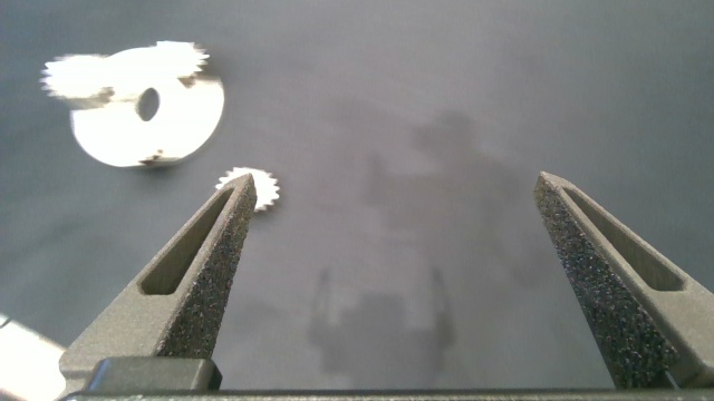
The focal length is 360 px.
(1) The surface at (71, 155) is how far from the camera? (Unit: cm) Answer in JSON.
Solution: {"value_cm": 38.1}
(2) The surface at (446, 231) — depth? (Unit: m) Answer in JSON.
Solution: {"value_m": 0.351}
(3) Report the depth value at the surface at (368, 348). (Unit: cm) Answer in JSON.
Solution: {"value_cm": 32.9}
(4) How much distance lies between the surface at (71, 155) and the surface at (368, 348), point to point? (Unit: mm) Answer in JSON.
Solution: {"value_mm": 367}
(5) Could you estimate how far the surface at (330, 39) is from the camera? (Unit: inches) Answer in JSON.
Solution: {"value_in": 15.8}
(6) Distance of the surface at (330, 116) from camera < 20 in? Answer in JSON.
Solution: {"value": true}
